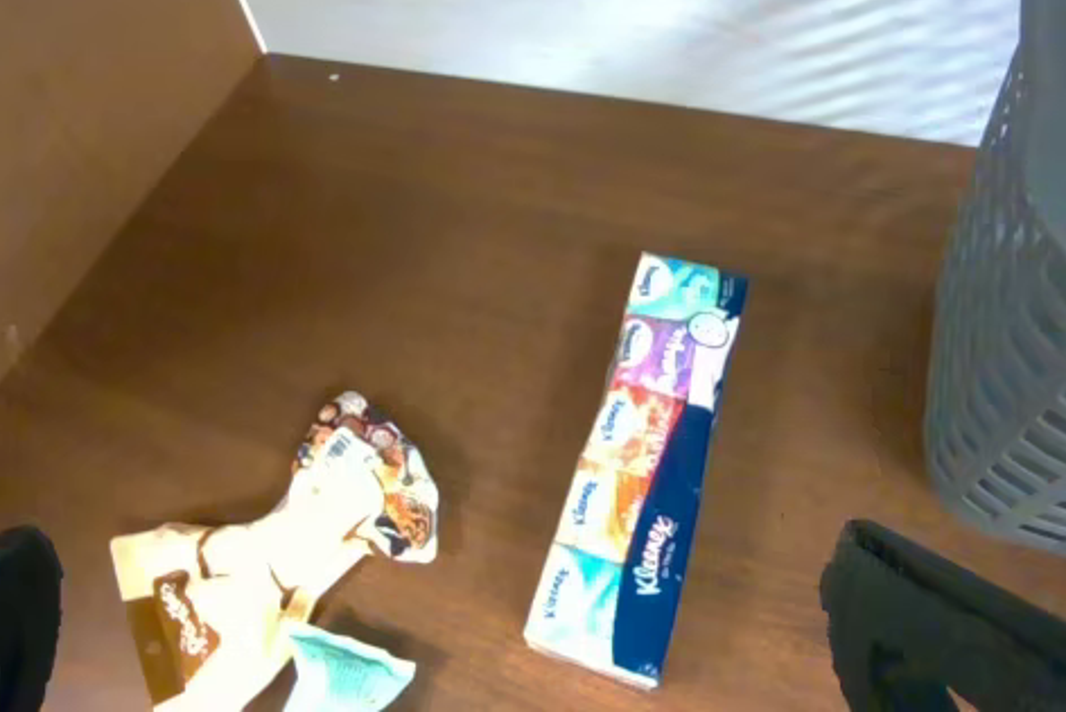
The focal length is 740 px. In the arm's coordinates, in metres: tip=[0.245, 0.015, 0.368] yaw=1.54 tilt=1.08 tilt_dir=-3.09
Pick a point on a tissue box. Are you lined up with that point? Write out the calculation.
Tissue box: pixel (613, 577)
Spot straight below the gripper: below the picture
Offset right in the picture: about 0.027 m
Offset up in the picture: about 0.085 m
Picture right, in the arm's axes = (cos(yaw), sin(yaw)) = (cos(1.54), sin(1.54)) = (0.031, 1.000)
Picture up, in the arm's axes = (-sin(yaw), cos(yaw)) = (-1.000, 0.031)
Move = offset right * picture right + offset up * picture up = 0.027 * (0.031, 1.000) + 0.085 * (-1.000, 0.031) = (-0.084, 0.030) m
Goal = tip + move = (0.245, 0.015) + (-0.084, 0.030) = (0.161, 0.045) m
Distance to move = sqrt((-0.084)^2 + 0.030^2) = 0.089 m
Lined up (within 0.02 m)? 0.089 >= 0.02, so no
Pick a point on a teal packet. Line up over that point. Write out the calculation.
Teal packet: pixel (357, 676)
Spot straight below the gripper: below the picture
Offset right in the picture: about -0.123 m
Offset up in the picture: about 0.042 m
Picture right, in the arm's axes = (cos(yaw), sin(yaw)) = (cos(1.54), sin(1.54)) = (0.031, 1.000)
Picture up, in the arm's axes = (-sin(yaw), cos(yaw)) = (-1.000, 0.031)
Move = offset right * picture right + offset up * picture up = -0.123 * (0.031, 1.000) + 0.042 * (-1.000, 0.031) = (-0.046, -0.122) m
Goal = tip + move = (0.245, 0.015) + (-0.046, -0.122) = (0.199, -0.107) m
Distance to move = sqrt((-0.046)^2 + (-0.122)^2) = 0.130 m
Lined up before moving (within 0.02 m)? 0.130 >= 0.02, so no
